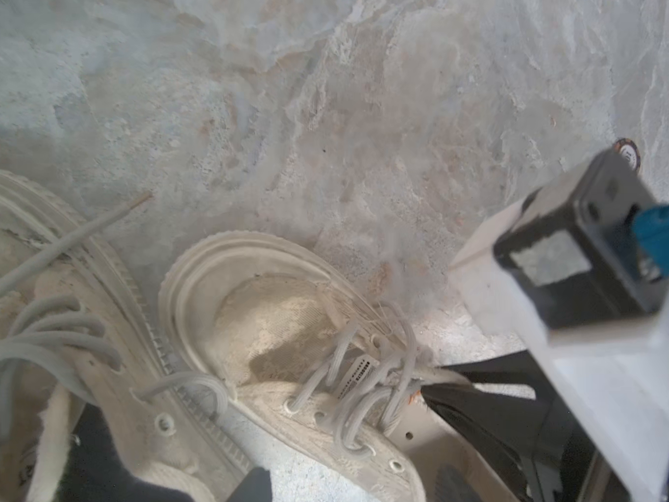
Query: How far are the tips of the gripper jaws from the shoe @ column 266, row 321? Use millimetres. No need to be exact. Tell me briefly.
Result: roughly 106 millimeters
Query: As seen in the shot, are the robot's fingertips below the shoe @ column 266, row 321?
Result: yes
